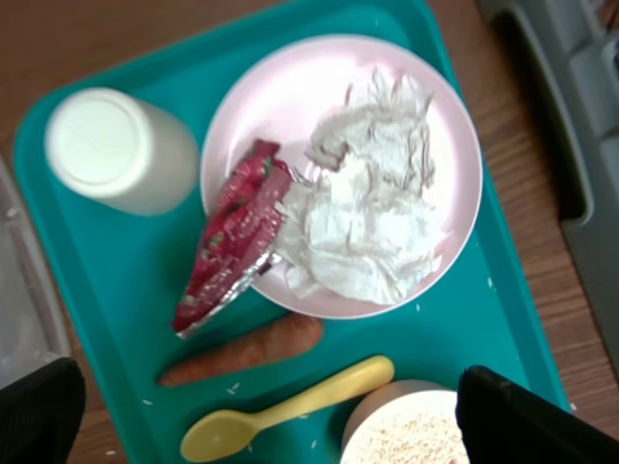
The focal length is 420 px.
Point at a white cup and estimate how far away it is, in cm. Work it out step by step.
Position in the image: (123, 154)
Edge pixels: (101, 201), (143, 102)
Size in pixels = sqrt((143 - 101)**2 + (201 - 102)**2) = 108 px
Actual size ~ 5.8 cm
Distance from the camera = focal length * actual size / size in pixels = 420 * 5.8 / 108 = 22.6 cm
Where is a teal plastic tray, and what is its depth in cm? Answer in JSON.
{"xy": [120, 255], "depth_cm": 30.2}
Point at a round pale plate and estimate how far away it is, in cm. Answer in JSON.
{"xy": [289, 90], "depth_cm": 28.5}
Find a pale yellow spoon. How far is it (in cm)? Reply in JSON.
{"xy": [223, 432], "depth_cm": 29.5}
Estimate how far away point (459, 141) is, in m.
0.277
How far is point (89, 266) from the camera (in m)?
0.302
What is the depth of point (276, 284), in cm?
28.4
